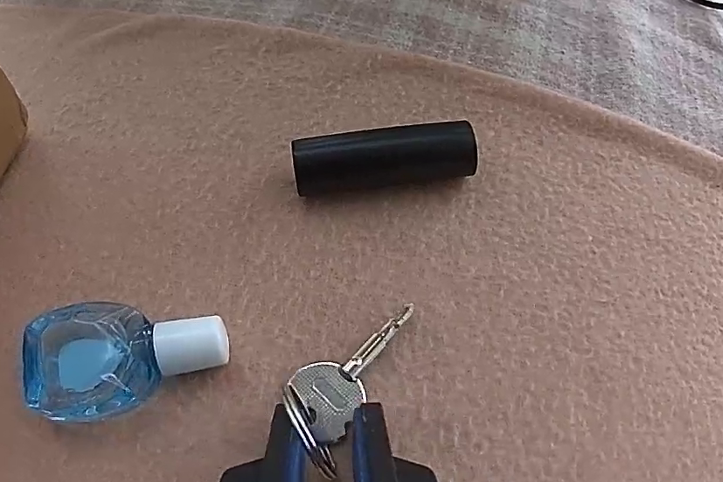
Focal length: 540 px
To keep a tool well away from the white cap at (x=185, y=345), on which side of the black cylinder at (x=423, y=152) should it wait, left or right in the image?
Right
Seen from the reverse side of a transparent slide of this photo, which side of the white cap at (x=185, y=345) is the black cylinder at (x=423, y=152) on: right or left?
Left
To spot the blue bottle at (x=93, y=361) near the beginning of an edge-to-edge sweep of the photo, should the sweep begin at the right or left edge?
Left
At the same range, which of the white cap at (x=185, y=345) or the blue bottle at (x=93, y=361) would return fewer points to a depth camera?
The white cap
If a camera's view just spans the white cap at (x=185, y=345), would the blue bottle at (x=93, y=361) at that same distance fit inside it too?
No
